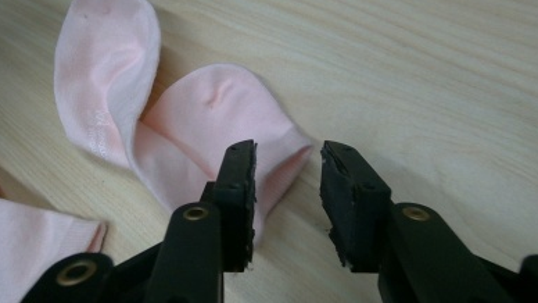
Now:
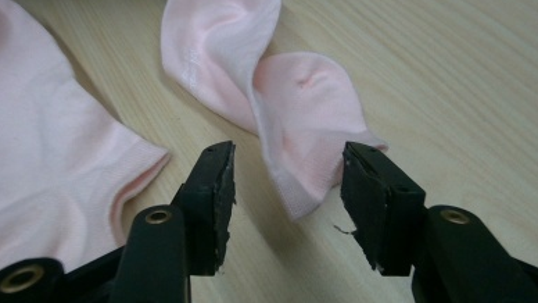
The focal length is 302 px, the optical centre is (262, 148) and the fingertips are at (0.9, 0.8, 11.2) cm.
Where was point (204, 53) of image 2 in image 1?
[108, 111]
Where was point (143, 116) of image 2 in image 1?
[71, 192]
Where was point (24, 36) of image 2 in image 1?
out of view
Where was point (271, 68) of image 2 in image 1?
[170, 104]
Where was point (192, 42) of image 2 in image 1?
[96, 101]
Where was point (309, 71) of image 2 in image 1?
[212, 87]
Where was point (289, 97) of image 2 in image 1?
[203, 124]
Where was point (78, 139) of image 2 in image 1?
[15, 247]
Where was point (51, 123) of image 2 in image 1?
out of view
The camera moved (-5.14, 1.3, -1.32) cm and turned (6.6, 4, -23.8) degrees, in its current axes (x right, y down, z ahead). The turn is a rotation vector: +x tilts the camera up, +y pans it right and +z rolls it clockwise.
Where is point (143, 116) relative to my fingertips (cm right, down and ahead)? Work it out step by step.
Same point in image 1: (71, 192)
Lens distortion: small
Corrected for the turn = (71, 192) rotated by (-6.6, -4, 23.8) degrees = (30, 139)
Disparity in x = 30 - 143 = -113 px
Pixels from centre = 30 - 262 = -232 px
Depth = (focal length · move right - pixels from centre · move ahead) / disparity = (302 · (-5.14) - (-232) · (-1.32)) / (-113) = (-1552.28 - 306.24) / (-113) = -1858.52 / (-113) = 16.4 cm
Right of the camera = (x - centre x) · depth / focal length = (143 - 262) · 16.4 / 302 = -6.5 cm
Down from the camera = (y - centre y) · depth / focal length = (116 - 148) · 16.4 / 302 = -1.7 cm
Offset = (right, down, depth) - fingertips = (-6.5, -1.7, 16.4) - (0.9, 0.8, 11.2) = (-7.4, -2.5, 5.2) cm
Would the fingertips close on that exact spot? no
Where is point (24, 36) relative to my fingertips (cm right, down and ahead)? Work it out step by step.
Same point in image 1: out of view, so can't triangulate
Depth by eye ≈ 17.2 cm
Right of the camera = (x - centre x) · depth / focal length = (24 - 262) · 17.2 / 302 = -13.6 cm
Down from the camera = (y - centre y) · depth / focal length = (36 - 148) · 17.2 / 302 = -6.4 cm
Offset = (right, down, depth) - fingertips = (-13.6, -6.4, 17.2) - (0.9, 0.8, 11.2) = (-14.5, -7.2, 6.0) cm
Would the fingertips close on that exact spot? no
